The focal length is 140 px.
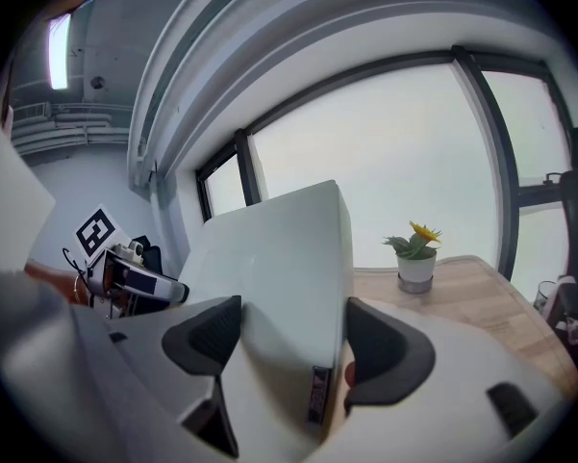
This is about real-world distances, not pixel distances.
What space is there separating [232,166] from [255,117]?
0.506 metres

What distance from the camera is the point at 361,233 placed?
831mm

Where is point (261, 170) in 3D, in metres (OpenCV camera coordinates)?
(-0.233, -0.500, 1.139)

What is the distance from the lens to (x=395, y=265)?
74.6cm

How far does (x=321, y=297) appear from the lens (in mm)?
79

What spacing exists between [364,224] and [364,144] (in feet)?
1.536

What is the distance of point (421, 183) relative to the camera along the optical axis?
0.579 metres

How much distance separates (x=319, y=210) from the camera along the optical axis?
0.104 meters

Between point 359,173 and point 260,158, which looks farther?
point 260,158

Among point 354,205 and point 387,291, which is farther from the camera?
point 354,205

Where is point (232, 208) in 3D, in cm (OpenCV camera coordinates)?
(-58.6, -23.6, 143.9)

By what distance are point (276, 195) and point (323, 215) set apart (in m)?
1.056

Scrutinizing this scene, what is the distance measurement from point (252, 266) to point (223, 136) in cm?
141.3

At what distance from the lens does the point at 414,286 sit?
0.289 metres

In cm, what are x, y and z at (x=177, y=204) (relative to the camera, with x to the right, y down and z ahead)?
(-136.8, -32.0, 152.3)

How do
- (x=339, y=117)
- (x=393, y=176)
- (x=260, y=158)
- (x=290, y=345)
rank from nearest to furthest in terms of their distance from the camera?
(x=290, y=345), (x=393, y=176), (x=339, y=117), (x=260, y=158)

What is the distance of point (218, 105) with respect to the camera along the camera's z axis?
783 mm

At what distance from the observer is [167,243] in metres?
1.763

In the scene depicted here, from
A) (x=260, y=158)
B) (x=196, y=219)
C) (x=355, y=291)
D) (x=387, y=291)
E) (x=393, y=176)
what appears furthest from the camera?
(x=196, y=219)

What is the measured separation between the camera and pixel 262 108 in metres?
0.845

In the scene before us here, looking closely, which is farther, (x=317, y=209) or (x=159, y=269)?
(x=159, y=269)

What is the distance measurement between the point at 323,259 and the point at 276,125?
1.215 m

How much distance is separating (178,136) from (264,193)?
45.84 inches
